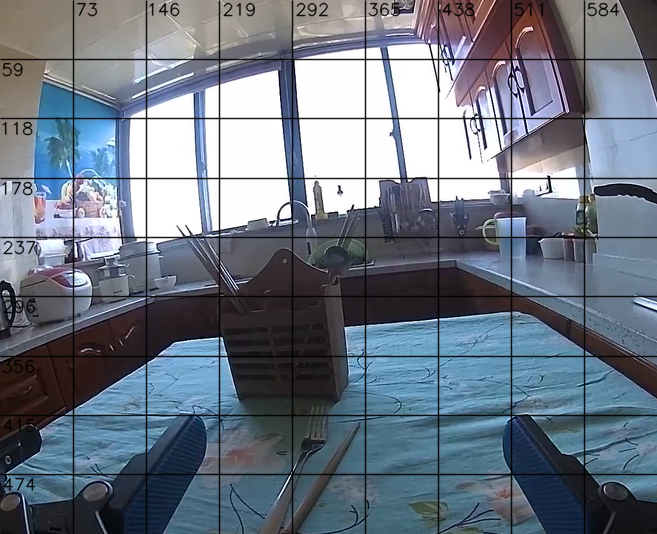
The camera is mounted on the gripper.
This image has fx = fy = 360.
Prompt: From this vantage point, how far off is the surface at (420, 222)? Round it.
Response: 171 centimetres

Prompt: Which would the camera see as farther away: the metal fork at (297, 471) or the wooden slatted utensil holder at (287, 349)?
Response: the wooden slatted utensil holder

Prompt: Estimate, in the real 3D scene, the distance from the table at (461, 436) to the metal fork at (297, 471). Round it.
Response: 14 centimetres

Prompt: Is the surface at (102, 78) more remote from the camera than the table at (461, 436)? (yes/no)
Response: yes

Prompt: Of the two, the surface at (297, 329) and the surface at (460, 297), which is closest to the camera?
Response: the surface at (297, 329)

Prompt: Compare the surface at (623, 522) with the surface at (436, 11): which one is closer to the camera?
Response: the surface at (623, 522)

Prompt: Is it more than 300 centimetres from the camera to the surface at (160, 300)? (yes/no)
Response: no

